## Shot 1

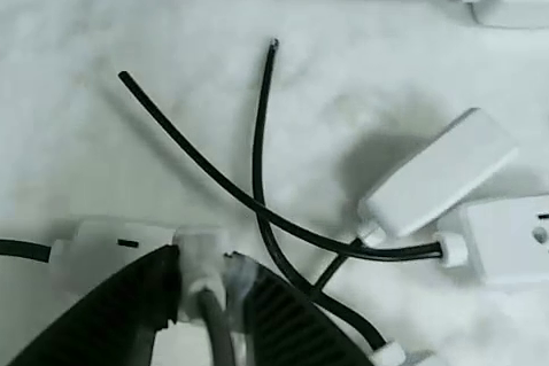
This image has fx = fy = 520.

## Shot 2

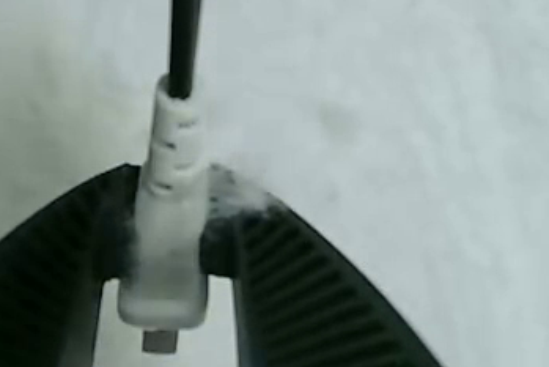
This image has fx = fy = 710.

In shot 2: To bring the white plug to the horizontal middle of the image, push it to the right.
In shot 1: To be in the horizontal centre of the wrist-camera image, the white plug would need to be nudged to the left.
